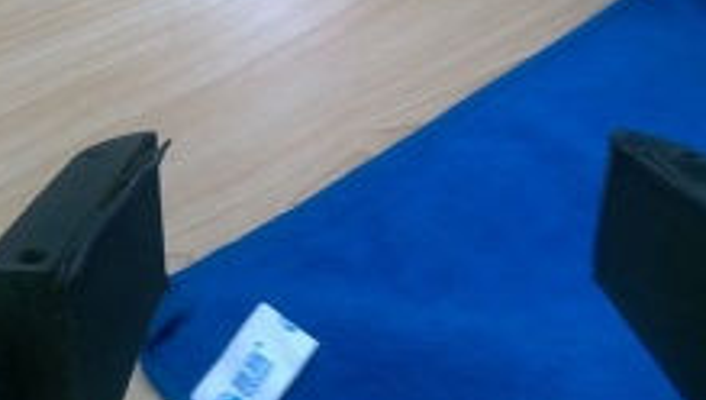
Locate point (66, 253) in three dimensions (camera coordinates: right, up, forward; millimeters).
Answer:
(-28, -5, 68)

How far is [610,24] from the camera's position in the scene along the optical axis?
1.014 ft

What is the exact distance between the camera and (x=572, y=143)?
0.880 ft

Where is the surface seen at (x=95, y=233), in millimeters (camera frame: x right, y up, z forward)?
(-27, -4, 73)

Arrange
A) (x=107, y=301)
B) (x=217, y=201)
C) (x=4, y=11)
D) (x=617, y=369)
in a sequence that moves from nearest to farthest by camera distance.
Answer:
(x=107, y=301) → (x=617, y=369) → (x=217, y=201) → (x=4, y=11)

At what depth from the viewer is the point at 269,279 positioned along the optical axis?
22.0cm

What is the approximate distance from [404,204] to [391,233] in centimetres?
1.3

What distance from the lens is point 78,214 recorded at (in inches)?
2.94

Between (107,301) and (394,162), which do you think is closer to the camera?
(107,301)

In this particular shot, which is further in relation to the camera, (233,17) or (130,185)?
(233,17)

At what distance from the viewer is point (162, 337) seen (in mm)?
206

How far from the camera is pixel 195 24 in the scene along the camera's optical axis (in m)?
0.284

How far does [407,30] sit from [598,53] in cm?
8.1

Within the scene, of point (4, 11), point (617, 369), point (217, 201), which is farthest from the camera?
point (4, 11)

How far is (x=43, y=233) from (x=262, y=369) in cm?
14.0

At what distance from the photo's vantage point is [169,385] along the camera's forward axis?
198 millimetres

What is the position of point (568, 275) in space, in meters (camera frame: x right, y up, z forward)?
(0.069, -0.024, 0.233)

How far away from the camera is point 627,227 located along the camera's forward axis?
0.099 metres

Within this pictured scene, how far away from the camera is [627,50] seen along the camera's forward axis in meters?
0.301

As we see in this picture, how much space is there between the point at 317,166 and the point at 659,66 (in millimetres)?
155

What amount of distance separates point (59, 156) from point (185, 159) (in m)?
0.044

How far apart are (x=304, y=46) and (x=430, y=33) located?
0.055 meters

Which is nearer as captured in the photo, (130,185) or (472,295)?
(130,185)
